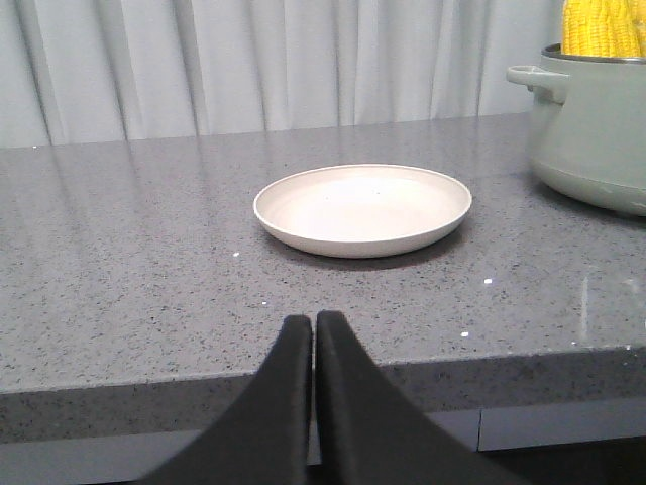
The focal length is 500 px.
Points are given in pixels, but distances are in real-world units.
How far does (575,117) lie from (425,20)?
1.533 ft

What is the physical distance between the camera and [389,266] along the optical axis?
38.8 centimetres

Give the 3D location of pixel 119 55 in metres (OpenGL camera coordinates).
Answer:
(-0.318, 0.281, -0.839)

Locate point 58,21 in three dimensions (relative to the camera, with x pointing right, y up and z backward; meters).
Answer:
(-0.401, 0.320, -0.798)

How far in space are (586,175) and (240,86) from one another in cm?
58.2

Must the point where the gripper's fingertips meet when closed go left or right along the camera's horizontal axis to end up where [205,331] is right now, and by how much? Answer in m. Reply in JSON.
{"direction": "left", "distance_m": 0.069}

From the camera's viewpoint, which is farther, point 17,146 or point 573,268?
point 17,146

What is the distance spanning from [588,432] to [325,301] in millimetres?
187

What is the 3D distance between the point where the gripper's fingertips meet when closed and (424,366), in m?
0.186

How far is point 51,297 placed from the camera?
38.2 cm

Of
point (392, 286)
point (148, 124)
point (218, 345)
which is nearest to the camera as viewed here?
point (218, 345)

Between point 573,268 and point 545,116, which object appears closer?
point 573,268

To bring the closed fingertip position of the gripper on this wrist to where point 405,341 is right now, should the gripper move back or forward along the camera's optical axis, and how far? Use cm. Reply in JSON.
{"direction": "forward", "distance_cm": 18.2}

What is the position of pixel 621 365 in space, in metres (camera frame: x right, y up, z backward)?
(0.179, -0.082, -0.288)

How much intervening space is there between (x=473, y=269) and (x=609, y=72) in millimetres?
192

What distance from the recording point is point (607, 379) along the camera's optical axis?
292 millimetres

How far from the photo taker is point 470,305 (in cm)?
33.2

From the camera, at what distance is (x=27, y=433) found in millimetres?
297

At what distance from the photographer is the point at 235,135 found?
0.858m

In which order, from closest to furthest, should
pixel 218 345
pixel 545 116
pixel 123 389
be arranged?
pixel 123 389 → pixel 218 345 → pixel 545 116

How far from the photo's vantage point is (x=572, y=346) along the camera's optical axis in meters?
0.287

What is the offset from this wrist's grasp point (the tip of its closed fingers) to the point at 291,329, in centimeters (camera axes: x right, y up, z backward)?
(-0.4, 0.7, 1.4)

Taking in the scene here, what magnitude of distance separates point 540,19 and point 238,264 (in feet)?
2.255

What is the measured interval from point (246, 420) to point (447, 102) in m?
0.859

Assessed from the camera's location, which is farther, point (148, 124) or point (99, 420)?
point (148, 124)

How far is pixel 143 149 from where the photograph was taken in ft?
2.664

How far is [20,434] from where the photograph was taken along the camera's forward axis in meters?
0.298
